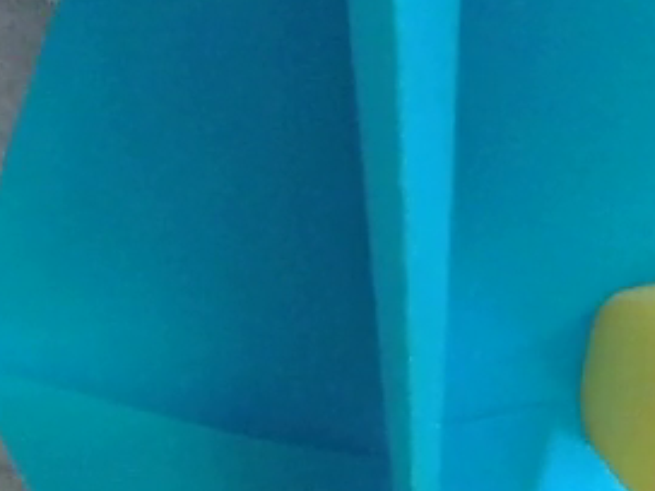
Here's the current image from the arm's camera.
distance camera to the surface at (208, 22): 8.5 cm
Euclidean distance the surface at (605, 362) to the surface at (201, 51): 4.7 cm
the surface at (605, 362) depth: 8.9 cm
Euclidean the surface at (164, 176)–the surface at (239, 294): 1.3 cm
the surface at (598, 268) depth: 8.8 cm
